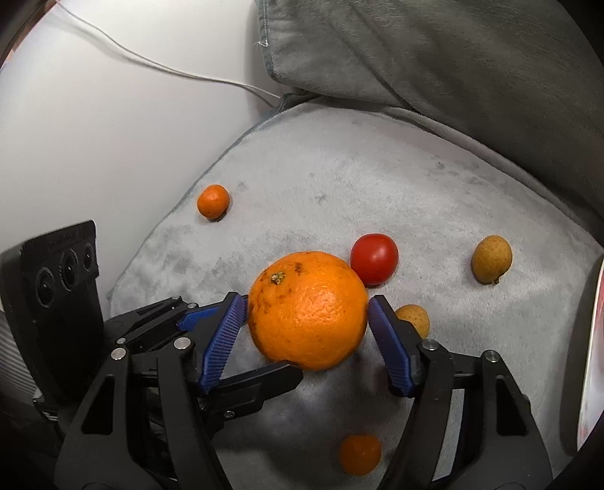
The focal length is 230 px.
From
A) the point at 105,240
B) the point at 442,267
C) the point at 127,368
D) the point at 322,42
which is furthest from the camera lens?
the point at 105,240

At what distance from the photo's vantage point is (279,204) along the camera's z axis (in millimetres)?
215

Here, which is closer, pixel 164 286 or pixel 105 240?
pixel 164 286

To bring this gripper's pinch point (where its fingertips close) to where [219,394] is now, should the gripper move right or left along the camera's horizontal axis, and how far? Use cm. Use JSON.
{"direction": "left", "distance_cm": 3.6}

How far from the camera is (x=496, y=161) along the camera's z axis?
0.488 ft

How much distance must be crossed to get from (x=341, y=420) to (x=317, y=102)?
340 millimetres

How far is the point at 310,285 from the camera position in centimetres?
11.0

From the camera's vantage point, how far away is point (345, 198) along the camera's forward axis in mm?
191

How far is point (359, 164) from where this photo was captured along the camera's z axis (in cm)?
20.3

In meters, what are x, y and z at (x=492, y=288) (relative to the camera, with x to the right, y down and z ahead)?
(0.123, 0.033, 0.112)

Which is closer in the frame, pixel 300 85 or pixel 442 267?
pixel 442 267

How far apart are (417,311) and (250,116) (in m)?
0.330

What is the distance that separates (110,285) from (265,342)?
1.090 feet

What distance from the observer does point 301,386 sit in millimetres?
129

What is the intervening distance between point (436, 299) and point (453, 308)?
1.3 centimetres

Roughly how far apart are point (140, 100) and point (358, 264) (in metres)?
0.303

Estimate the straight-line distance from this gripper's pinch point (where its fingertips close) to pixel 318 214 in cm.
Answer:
8.5

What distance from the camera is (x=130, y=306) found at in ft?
0.743

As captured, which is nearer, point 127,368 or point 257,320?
point 127,368

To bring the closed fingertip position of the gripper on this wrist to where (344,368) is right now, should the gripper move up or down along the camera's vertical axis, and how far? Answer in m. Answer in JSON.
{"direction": "down", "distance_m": 0.045}

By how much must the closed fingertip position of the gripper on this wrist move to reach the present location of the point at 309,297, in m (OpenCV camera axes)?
(0.002, -0.009, -0.022)

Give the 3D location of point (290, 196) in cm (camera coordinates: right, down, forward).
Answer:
(-1.2, -3.9, 21.5)

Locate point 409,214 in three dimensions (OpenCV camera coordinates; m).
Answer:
(0.079, -0.018, 0.161)

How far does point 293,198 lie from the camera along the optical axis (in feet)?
0.698

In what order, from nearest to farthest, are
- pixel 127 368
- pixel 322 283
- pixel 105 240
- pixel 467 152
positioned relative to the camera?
pixel 127 368, pixel 322 283, pixel 467 152, pixel 105 240

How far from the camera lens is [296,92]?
0.283 metres

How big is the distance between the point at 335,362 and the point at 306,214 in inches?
4.88
